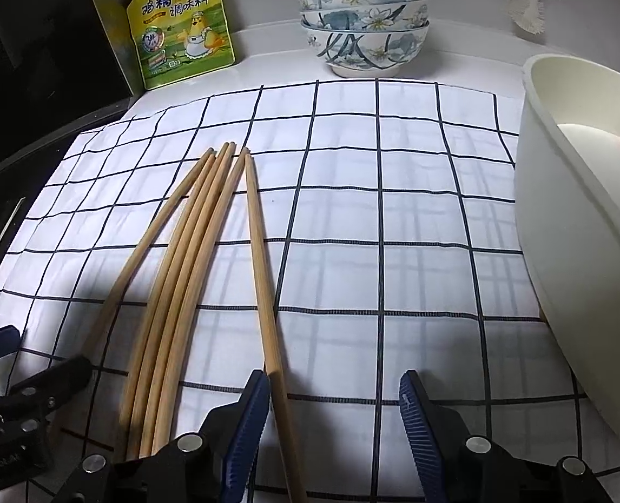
- larger camera distance the spot at pixel (211, 232) or the spot at pixel (97, 142): spot at pixel (97, 142)
- closer: the spot at pixel (446, 179) or the spot at pixel (190, 94): spot at pixel (446, 179)
- the checked cloth @ (387, 217) z-depth (cm): 17.3
- range the checked cloth @ (387, 217) to the spot at pixel (169, 290) (cm): 11.9
